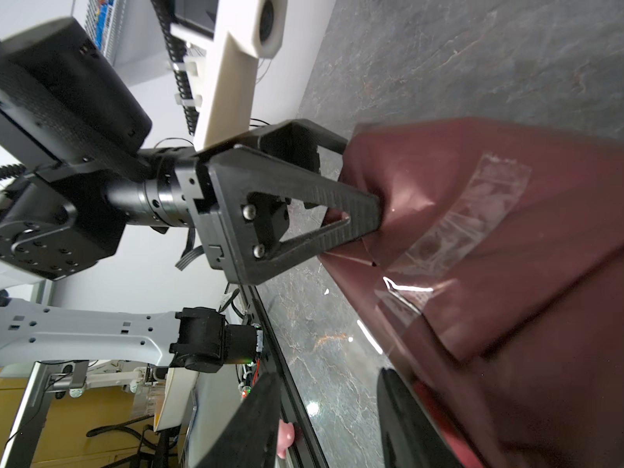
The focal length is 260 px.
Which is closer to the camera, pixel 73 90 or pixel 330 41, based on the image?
pixel 73 90

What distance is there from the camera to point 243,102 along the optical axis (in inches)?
6.45

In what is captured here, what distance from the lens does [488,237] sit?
7.7 centimetres

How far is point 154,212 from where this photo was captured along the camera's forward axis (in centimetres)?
18.9

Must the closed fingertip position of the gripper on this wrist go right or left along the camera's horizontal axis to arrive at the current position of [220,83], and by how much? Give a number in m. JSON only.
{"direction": "left", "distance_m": 0.054}

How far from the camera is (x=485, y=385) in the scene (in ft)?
0.220

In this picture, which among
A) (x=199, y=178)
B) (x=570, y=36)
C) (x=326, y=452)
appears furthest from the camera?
(x=326, y=452)

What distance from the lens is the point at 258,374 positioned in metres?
0.463

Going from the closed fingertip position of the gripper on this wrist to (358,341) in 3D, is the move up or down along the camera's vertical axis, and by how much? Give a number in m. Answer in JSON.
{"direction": "down", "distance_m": 0.063}

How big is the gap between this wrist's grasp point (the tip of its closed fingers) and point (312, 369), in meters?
0.286

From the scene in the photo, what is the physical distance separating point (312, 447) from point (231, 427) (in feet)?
1.048

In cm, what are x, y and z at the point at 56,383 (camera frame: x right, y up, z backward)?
(-72.0, -39.4, -78.7)

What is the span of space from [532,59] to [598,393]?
9.86 inches

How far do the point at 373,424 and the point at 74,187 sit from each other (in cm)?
30.6

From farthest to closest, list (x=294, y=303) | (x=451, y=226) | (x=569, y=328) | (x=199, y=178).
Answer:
(x=294, y=303)
(x=199, y=178)
(x=451, y=226)
(x=569, y=328)

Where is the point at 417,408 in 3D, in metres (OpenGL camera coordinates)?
(0.029, -0.045, -0.071)

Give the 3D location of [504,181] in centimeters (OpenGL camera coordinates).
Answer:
(6.1, 1.5, -7.8)

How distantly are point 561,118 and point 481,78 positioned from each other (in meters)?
0.088

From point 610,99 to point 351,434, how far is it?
0.337 metres

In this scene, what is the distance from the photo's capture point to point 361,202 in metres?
0.122

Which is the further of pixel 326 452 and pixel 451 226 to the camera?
pixel 326 452

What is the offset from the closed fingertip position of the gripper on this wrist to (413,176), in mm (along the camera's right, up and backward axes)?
(37, 73, -14)

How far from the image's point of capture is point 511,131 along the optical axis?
83mm

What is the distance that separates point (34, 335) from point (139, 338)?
4.05 inches

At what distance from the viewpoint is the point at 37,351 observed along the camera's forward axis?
329 mm

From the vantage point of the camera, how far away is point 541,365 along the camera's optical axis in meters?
0.059
